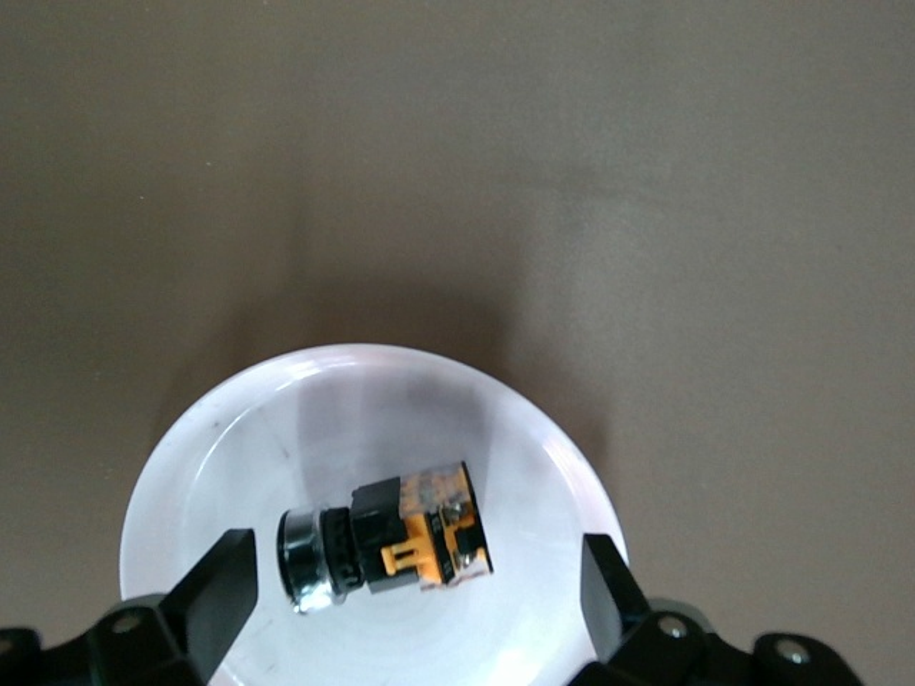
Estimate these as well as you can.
What is the distance that the fingertips are from the orange switch @ <382, 538> in cm?
Something like 1.5 centimeters.
